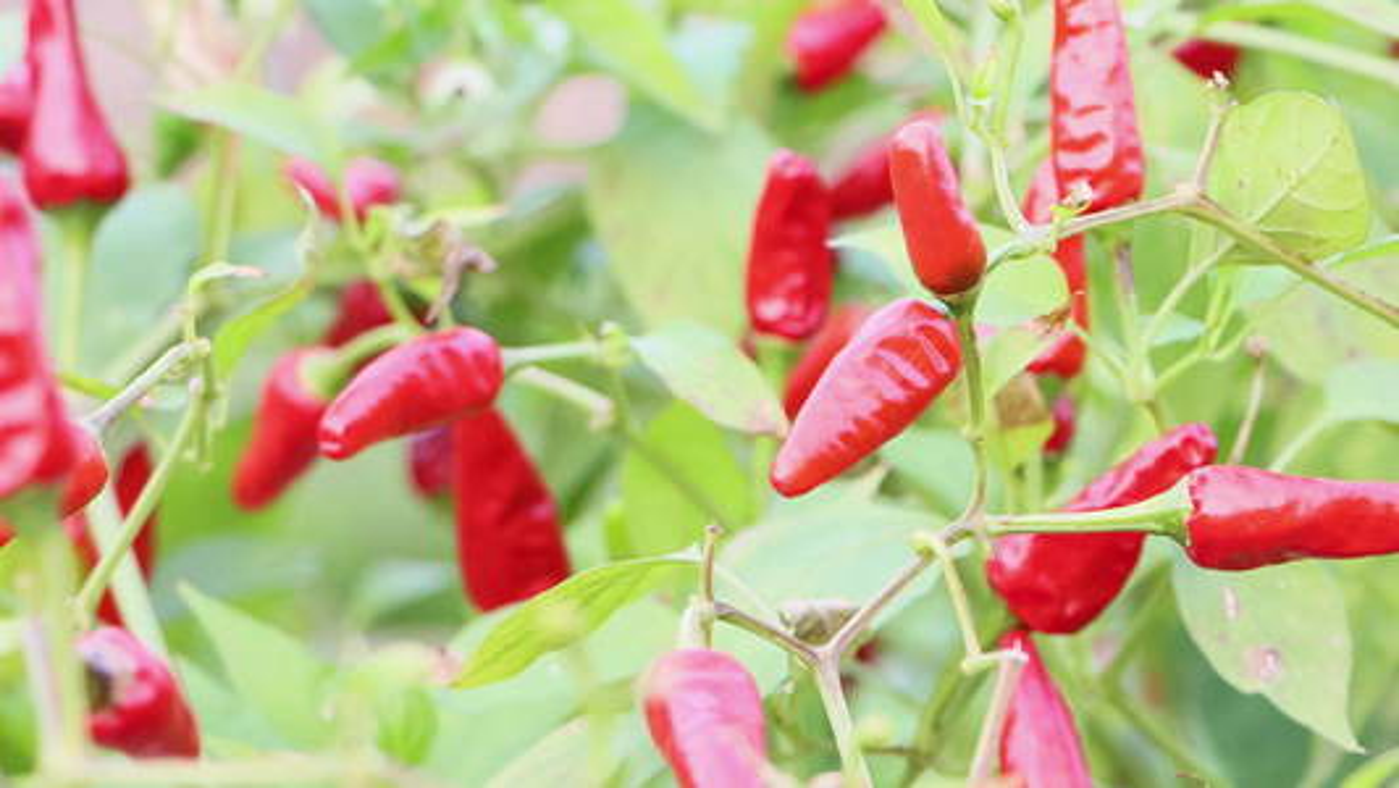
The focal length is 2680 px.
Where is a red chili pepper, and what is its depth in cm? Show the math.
Pixel: (1093, 558)
Edges: (1017, 615), (1206, 426)
Span in the image = √((1206 − 1017)² + (615 − 426)²) = 267 px
Physical span ≈ 4.0 cm
Distance = focal length × physical span ÷ span in the image = 2680 × 4.0 ÷ 267 = 40.1 cm
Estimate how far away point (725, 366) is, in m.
0.44
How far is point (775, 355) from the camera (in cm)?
50.5
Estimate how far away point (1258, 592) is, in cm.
40.9
